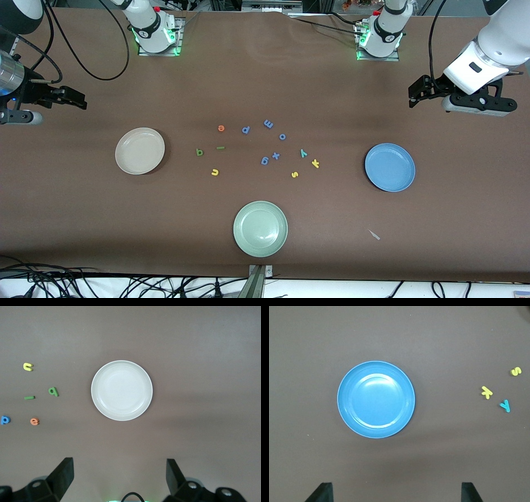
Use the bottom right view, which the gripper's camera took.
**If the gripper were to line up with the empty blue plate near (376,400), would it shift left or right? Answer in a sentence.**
In the photo, the empty blue plate near (376,400) is found to the left of the gripper.

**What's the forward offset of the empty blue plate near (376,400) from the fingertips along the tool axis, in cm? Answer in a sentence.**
Along where the gripper points, the separation between its tips and the empty blue plate near (376,400) is 40.9 cm.

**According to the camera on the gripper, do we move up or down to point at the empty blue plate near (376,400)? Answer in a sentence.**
In the camera picture, the jaws need to travel toward the empty blue plate near (376,400) by going up.

